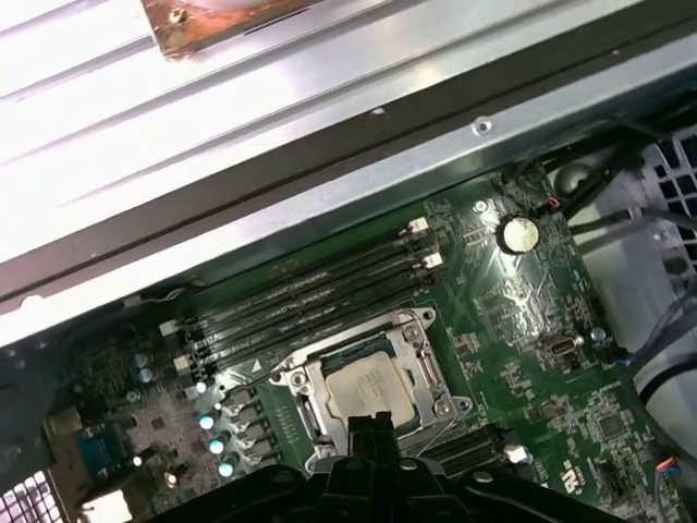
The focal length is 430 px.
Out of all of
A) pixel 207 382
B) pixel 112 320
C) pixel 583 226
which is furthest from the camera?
pixel 583 226

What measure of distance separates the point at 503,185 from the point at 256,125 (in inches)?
6.21

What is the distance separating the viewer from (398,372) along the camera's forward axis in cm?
24.2

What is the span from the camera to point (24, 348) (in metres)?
0.188

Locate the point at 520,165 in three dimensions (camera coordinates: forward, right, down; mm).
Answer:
(249, 100, -58)

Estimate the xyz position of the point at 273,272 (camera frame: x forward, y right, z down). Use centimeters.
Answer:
(24.9, -4.2, 0.4)

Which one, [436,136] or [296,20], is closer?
[436,136]

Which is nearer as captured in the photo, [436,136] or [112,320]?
[436,136]

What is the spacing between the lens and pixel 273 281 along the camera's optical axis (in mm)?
249

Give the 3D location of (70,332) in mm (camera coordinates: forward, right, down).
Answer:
(191, -123, 30)

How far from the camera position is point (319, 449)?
0.796ft

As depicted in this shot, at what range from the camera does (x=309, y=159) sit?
10.0cm

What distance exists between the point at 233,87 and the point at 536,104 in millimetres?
224

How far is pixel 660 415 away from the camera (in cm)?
26.1

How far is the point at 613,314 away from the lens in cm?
26.3

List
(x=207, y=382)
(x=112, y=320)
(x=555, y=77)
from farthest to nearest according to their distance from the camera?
(x=207, y=382) > (x=112, y=320) > (x=555, y=77)

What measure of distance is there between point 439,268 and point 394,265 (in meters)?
0.025

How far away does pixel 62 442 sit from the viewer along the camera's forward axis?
0.746ft

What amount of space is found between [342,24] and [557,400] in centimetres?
26.6

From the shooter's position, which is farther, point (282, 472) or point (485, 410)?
point (485, 410)

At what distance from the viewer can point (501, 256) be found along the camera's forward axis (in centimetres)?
25.0

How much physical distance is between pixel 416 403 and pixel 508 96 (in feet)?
0.598

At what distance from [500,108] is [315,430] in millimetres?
202
